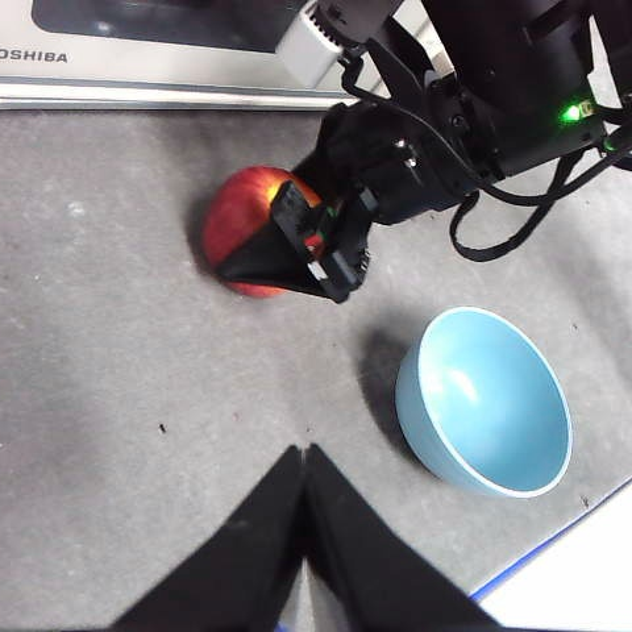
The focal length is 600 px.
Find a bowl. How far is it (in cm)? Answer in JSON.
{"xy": [483, 415], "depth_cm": 42.3}
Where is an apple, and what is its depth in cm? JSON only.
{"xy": [240, 207], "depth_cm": 33.7}
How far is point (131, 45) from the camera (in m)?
0.33
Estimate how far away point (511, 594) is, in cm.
38.2
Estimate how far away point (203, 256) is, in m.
0.38
